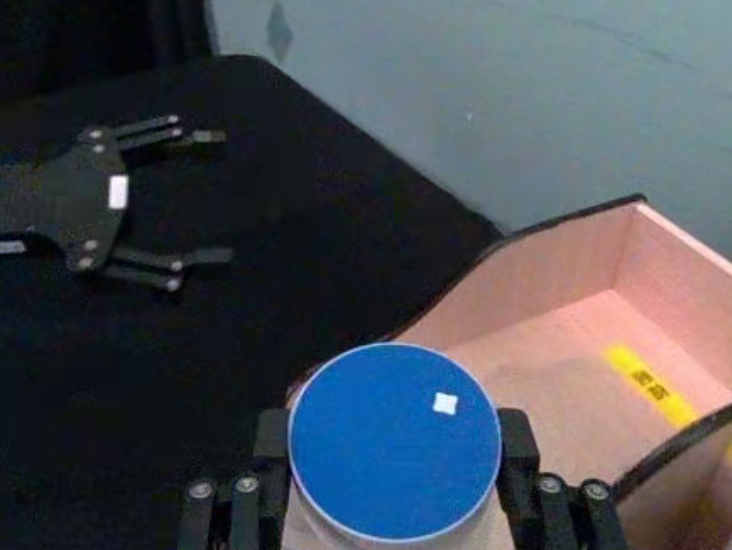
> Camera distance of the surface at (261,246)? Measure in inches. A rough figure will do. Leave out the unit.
20
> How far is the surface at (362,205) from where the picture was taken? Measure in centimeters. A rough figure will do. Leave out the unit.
56
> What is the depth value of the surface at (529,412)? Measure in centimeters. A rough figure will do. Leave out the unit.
29
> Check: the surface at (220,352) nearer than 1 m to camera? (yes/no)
Yes.
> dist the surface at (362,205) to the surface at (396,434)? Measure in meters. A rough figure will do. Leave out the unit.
0.42
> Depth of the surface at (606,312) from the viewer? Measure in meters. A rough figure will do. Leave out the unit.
0.34
